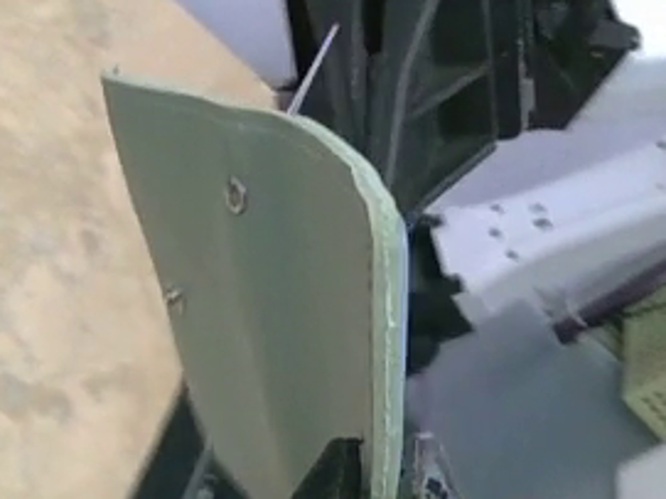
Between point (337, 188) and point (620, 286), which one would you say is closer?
point (337, 188)

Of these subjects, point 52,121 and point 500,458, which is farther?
point 500,458

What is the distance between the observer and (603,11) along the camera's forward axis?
0.390 m

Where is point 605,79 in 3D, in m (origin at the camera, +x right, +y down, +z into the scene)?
(0.118, -0.073, 0.406)

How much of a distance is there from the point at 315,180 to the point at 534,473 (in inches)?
28.06

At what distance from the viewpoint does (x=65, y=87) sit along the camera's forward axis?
0.688 m

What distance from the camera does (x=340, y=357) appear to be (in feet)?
0.508

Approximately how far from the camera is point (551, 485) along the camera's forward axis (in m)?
0.816

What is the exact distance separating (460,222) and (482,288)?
1.91 inches

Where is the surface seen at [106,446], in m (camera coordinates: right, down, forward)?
(-0.128, 0.113, 0.561)

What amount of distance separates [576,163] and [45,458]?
0.552 meters

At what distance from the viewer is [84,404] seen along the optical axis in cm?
56.6

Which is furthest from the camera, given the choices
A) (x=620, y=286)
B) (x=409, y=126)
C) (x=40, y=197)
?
(x=620, y=286)

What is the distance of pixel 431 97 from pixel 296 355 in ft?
0.364

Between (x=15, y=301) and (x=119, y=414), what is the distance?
0.087 m

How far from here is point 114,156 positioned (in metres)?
0.684

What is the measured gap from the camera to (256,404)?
0.630 ft

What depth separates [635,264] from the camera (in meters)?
0.913

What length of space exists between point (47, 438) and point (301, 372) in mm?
406

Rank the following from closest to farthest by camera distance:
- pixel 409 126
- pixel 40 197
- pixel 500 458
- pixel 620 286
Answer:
pixel 409 126 → pixel 40 197 → pixel 500 458 → pixel 620 286

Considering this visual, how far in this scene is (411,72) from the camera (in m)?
0.243

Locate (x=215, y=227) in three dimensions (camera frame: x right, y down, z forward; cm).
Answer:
(-2.2, -0.4, 18.4)

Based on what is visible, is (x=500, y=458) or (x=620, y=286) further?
(x=620, y=286)
